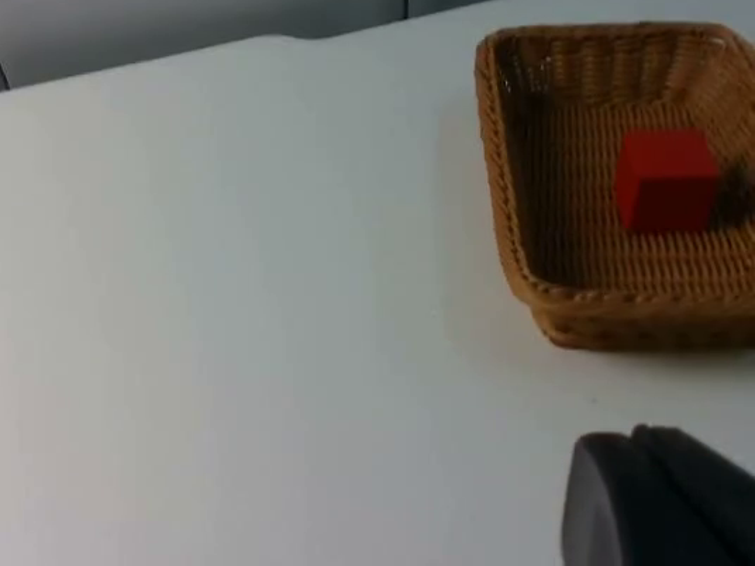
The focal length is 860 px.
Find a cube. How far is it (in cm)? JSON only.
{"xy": [668, 180], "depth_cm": 54.7}
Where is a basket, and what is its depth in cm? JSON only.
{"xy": [499, 178], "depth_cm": 56.1}
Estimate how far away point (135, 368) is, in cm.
54.7
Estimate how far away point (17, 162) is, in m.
0.714
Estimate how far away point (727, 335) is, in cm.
50.1
